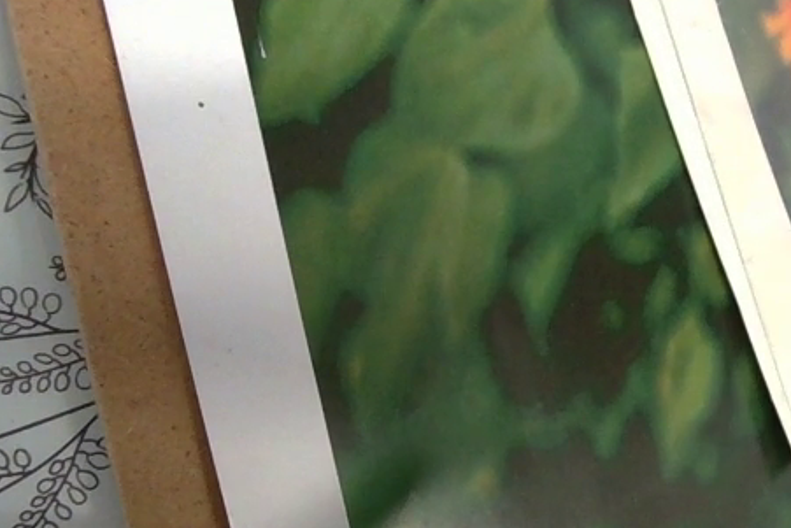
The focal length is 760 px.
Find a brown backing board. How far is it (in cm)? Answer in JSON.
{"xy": [102, 211], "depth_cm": 9.0}
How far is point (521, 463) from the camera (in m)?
0.130
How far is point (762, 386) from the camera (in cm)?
17.2
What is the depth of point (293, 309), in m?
0.105
